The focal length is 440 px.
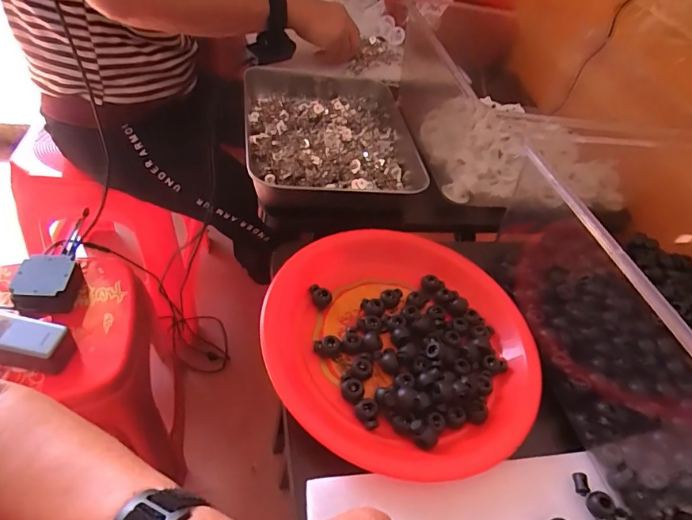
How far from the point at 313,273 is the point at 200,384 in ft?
2.806

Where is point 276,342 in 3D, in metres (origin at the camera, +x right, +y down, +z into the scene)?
(-0.055, 0.066, 0.350)

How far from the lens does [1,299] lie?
70.6 centimetres

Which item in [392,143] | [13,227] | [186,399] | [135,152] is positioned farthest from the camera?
[13,227]

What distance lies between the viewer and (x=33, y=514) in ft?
0.832

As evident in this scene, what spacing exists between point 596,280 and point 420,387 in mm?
218

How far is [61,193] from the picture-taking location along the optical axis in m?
0.827

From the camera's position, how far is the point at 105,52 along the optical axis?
676 mm

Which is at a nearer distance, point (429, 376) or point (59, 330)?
point (429, 376)

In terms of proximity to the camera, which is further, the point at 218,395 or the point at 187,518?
the point at 218,395

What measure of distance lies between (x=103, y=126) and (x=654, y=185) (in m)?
0.781

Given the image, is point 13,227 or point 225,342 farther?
point 13,227

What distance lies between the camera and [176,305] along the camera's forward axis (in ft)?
3.482

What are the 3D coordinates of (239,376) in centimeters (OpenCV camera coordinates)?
(-27.6, 30.3, 114.3)

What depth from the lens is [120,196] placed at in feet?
2.722

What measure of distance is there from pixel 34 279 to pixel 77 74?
1.043ft

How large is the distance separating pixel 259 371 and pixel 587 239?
2.903ft

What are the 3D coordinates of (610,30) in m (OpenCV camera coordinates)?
(0.371, -0.322, 0.619)

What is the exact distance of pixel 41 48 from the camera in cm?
66.3

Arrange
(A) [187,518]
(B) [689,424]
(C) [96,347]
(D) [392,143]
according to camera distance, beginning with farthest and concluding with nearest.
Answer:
(C) [96,347] > (D) [392,143] > (B) [689,424] > (A) [187,518]

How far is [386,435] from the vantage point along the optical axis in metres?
0.328

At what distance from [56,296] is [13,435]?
0.448 metres

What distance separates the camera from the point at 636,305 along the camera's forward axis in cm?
39.9
